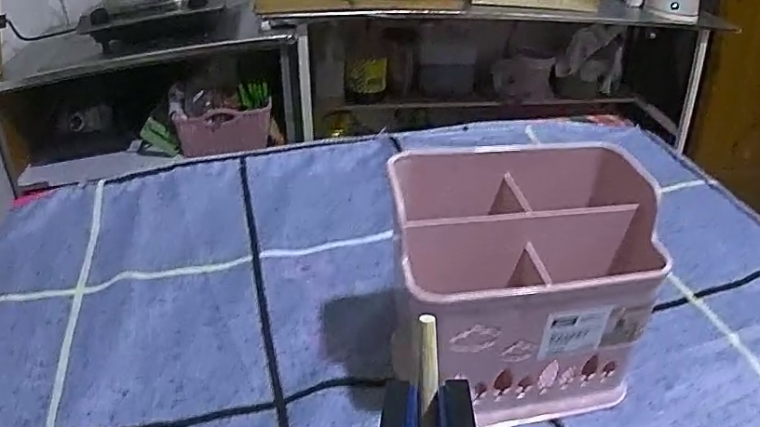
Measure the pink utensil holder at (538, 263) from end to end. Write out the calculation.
Actual size ≈ 16.9 cm
Edge pixels: (522, 147), (548, 417)
Apparent size = √((548 − 522)² + (417 − 147)²) = 271 px
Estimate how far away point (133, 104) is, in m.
1.203
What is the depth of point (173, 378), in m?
0.352
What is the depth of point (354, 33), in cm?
142.7
